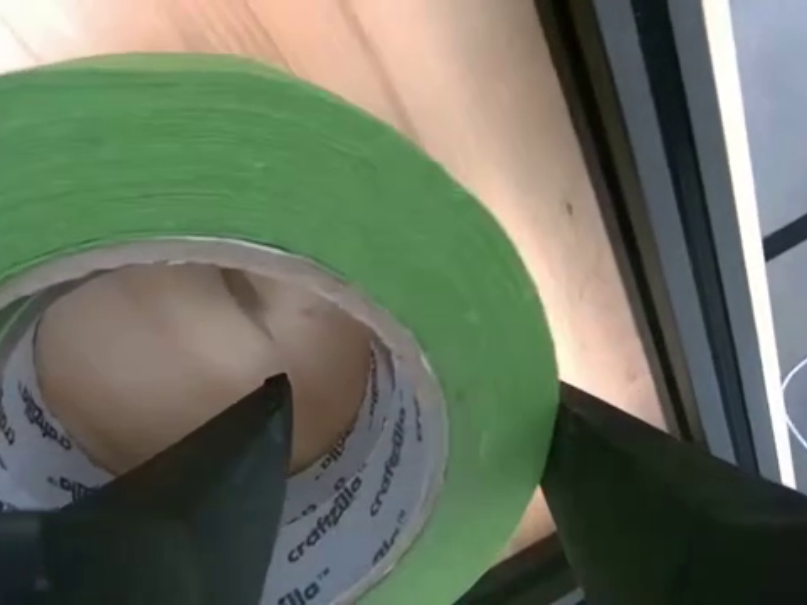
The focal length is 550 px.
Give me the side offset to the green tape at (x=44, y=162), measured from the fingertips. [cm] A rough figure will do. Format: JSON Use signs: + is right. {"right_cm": -5}
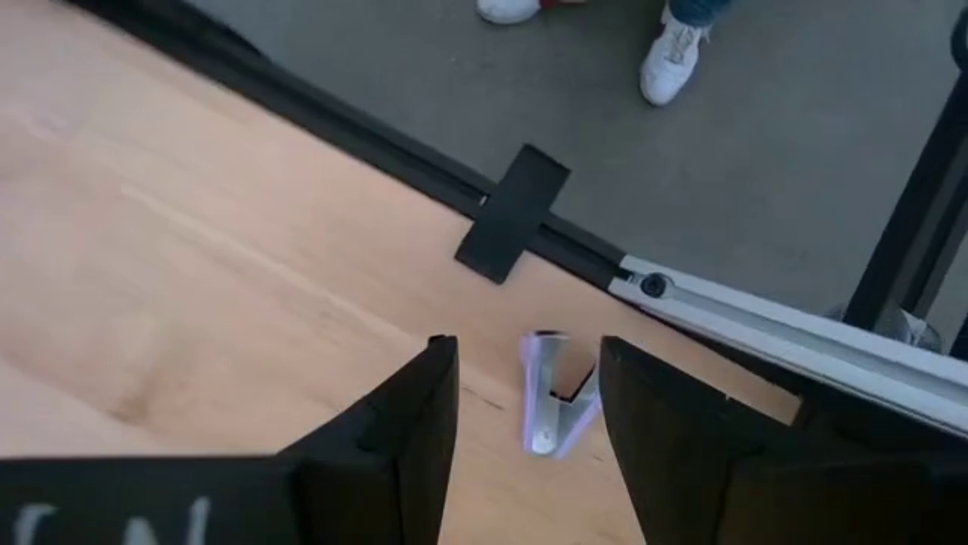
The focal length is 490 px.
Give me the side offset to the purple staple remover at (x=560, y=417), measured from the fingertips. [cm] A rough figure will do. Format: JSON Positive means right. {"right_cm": 2}
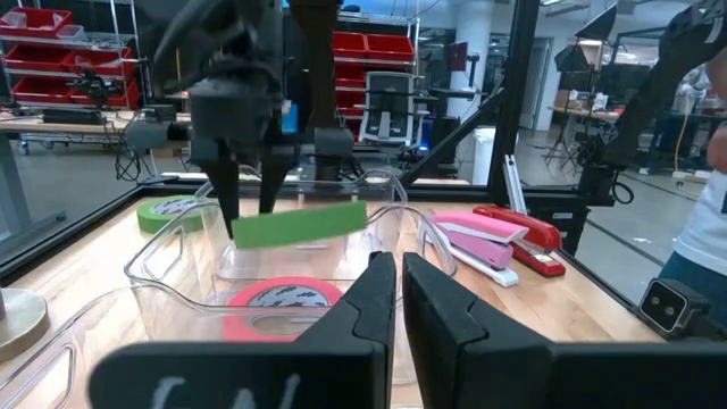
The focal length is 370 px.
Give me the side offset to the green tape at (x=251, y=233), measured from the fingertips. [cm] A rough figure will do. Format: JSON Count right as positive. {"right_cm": -10}
